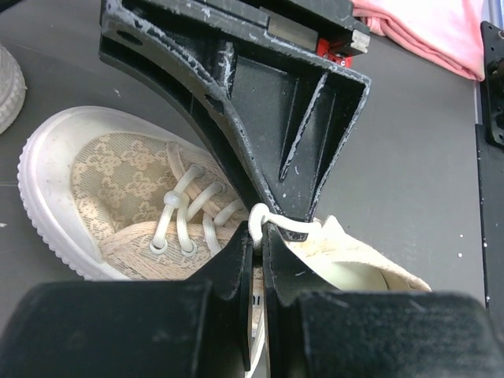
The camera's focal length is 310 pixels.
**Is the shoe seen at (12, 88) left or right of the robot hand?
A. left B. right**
A. left

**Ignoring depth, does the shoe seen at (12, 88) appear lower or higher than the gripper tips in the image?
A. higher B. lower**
A. higher

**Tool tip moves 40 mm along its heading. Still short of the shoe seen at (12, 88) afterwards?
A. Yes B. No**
A. Yes

